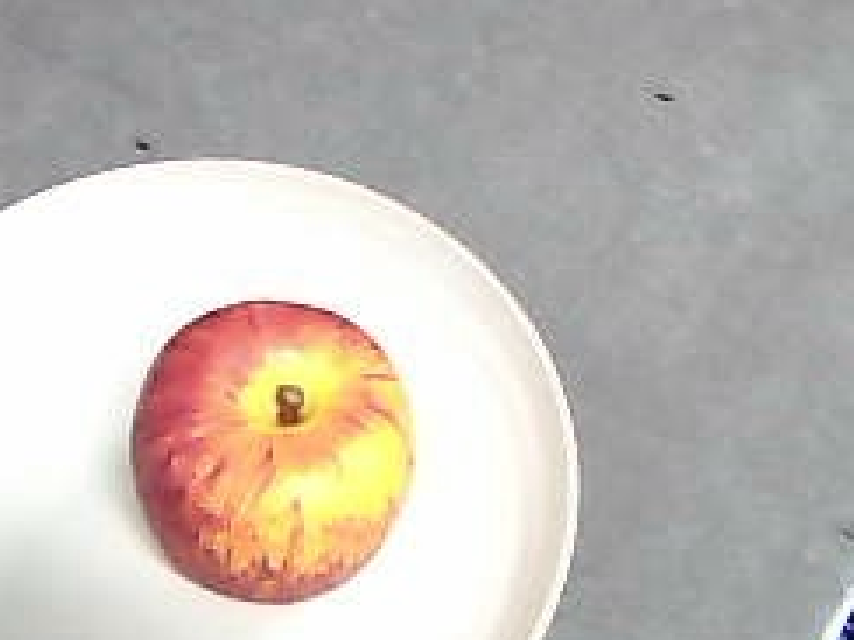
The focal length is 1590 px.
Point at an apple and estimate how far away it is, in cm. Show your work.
Position in the image: (271, 417)
Edges: (273, 302), (273, 599)
Size in pixels = 599 − 302 = 297 px
Physical size ≈ 8.0 cm
Distance from the camera = focal length × physical size ÷ size in pixels = 1590 × 8.0 ÷ 297 = 42.8 cm
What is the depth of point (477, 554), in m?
0.444
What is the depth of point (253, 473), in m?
0.400
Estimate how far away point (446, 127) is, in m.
0.507
